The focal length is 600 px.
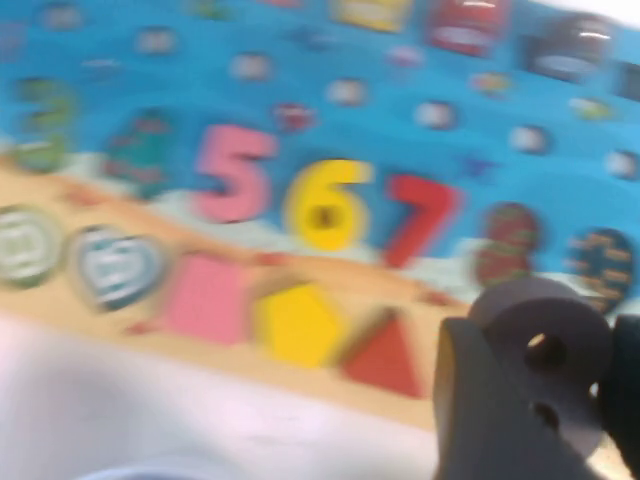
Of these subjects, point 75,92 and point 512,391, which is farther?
point 75,92

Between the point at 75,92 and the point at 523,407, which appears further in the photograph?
the point at 75,92

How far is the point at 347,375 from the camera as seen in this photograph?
258mm

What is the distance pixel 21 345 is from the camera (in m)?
0.260

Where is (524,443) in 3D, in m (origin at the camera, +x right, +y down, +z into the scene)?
(0.025, 0.023, 0.072)

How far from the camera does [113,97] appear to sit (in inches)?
10.01

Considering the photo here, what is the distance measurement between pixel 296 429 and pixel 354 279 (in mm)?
70

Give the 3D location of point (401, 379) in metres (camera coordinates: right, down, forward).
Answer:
(0.038, 0.057, 0.258)

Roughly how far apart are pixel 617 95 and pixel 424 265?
0.360ft

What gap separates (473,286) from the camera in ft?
0.845

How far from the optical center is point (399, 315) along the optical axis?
0.848ft

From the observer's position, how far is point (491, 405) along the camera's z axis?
0.081 meters

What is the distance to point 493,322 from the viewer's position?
4.55 inches

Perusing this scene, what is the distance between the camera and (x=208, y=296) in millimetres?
255

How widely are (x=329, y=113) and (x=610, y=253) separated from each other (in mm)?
133

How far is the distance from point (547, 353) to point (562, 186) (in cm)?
15.7

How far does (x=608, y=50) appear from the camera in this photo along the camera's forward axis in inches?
10.15

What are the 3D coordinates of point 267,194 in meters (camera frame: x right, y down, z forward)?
(-0.019, -0.022, 0.255)

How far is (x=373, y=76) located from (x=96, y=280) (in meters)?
0.146

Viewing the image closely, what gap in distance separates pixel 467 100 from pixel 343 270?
3.52 inches
